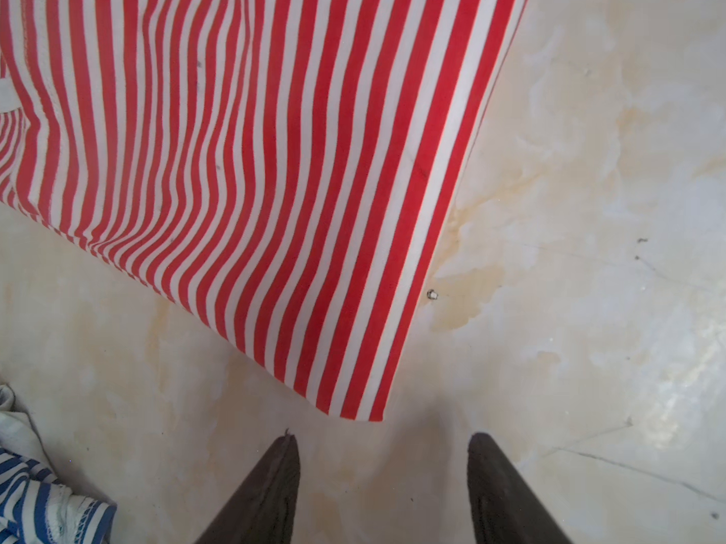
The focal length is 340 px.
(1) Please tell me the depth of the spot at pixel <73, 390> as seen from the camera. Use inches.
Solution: 8.0 inches
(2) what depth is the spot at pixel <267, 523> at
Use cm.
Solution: 7.6 centimeters
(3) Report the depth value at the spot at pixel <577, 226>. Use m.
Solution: 0.099 meters
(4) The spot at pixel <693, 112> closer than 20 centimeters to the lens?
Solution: Yes
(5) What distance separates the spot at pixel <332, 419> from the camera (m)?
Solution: 0.136 meters
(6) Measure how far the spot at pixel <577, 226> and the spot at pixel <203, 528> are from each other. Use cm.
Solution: 20.1 centimeters
